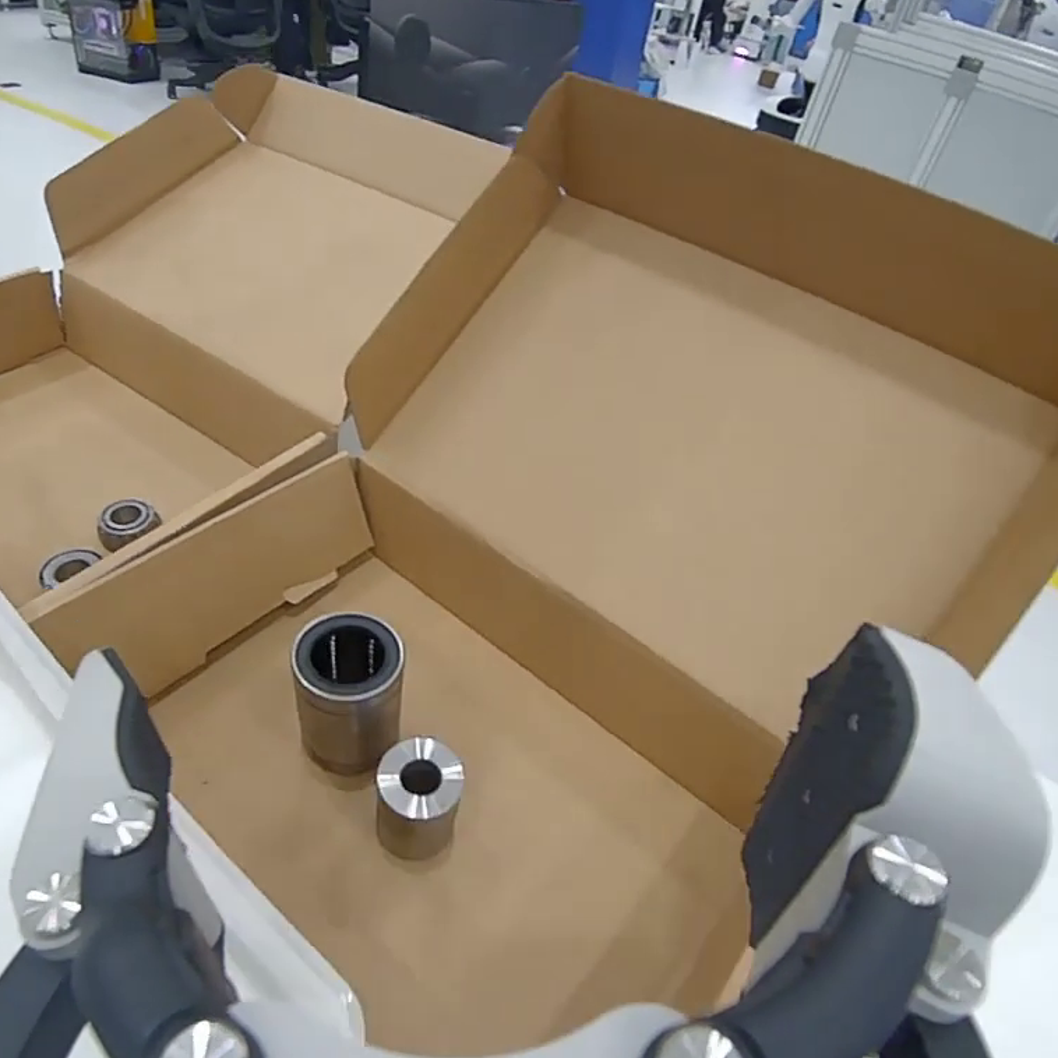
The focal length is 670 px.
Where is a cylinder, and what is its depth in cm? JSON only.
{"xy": [348, 709], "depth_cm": 28.5}
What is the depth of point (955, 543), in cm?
28.5
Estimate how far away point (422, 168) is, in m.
0.50
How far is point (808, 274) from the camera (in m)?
0.32
